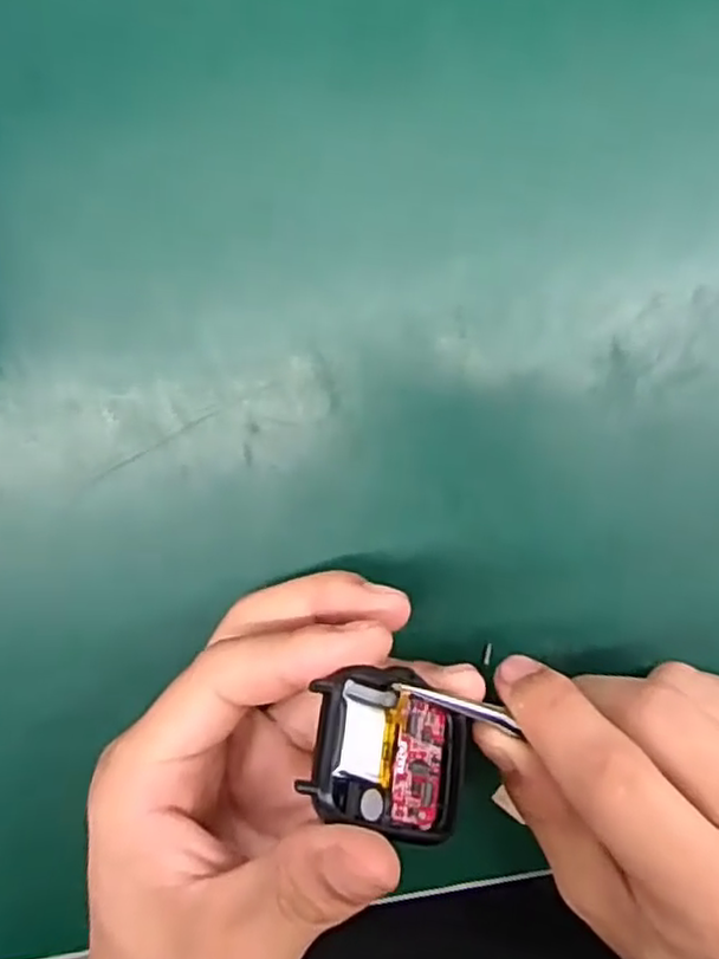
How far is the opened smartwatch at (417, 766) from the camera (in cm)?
19.7
